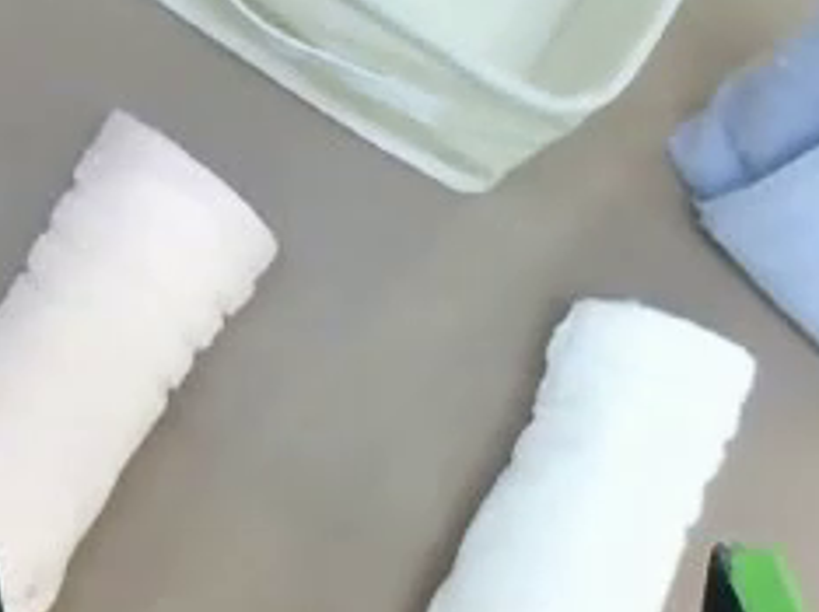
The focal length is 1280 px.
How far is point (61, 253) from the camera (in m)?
0.474
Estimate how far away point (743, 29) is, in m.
0.595
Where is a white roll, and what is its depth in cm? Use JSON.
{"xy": [547, 606], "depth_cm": 48.0}
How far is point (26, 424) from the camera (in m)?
0.458
